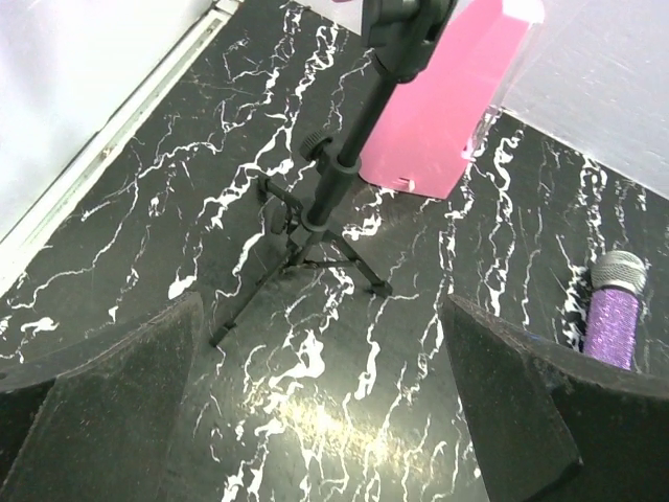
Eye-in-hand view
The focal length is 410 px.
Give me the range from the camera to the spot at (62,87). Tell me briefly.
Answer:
The depth is 0.341 meters.
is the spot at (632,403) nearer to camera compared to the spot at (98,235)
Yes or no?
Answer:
Yes.
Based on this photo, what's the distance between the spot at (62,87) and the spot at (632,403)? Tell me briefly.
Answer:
Around 0.421 meters.
